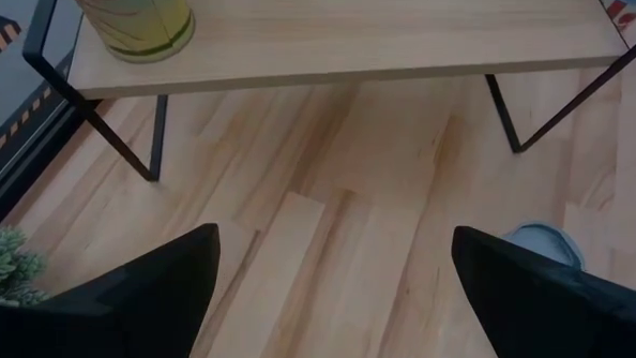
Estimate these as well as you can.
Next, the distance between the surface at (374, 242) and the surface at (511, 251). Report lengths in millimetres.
261
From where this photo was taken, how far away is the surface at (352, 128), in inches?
15.7
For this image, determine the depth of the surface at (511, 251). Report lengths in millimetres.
86
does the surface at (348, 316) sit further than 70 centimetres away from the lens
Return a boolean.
false
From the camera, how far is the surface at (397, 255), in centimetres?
33.8
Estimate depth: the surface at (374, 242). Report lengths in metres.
0.343
